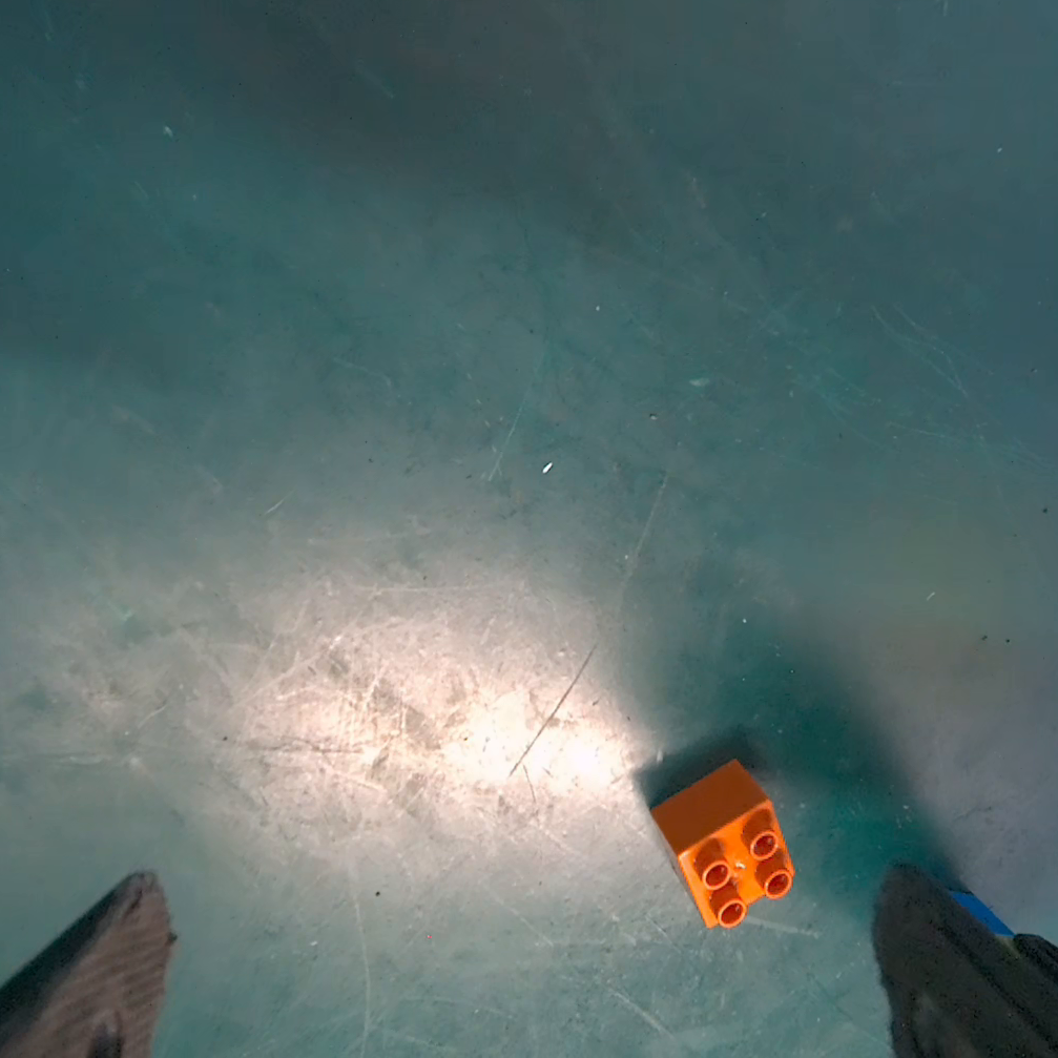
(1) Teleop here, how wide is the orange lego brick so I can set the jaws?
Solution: 0.031 metres
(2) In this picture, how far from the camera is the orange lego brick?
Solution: 0.205 metres
